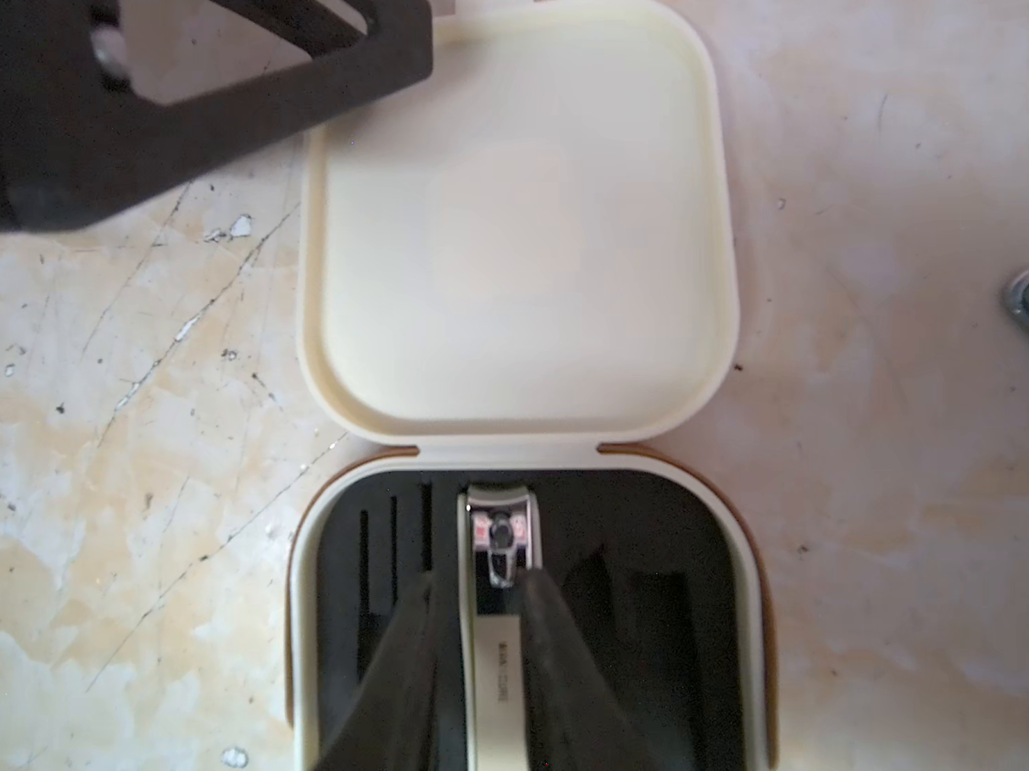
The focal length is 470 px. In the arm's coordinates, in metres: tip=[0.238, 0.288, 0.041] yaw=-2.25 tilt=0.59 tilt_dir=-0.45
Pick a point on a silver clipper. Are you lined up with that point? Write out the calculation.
Silver clipper: pixel (500, 533)
Spot straight below the gripper: (486, 578)
Error right in the image ≈ 0.003 m
Error up in the image ≈ 0.010 m
Image right, in the arm's axes = (cos(yaw), sin(yaw)) = (cos(-2.25), sin(-2.25)) = (-0.628, -0.778)
Image up, in the arm's axes = (-sin(yaw), cos(yaw)) = (0.778, -0.628)
Move = error right × image right + error up × image up = 0.003 × (-0.628, -0.778) + 0.010 × (0.778, -0.628) = (0.006, -0.009) m
Goal = tip + move = (0.238, 0.288) + (0.006, -0.009) = (0.244, 0.279) m
Distance to move = √(0.006² + (-0.009)²) = 0.011 m
Lined up (within 0.02 m)? 0.011 < 0.02, so yes
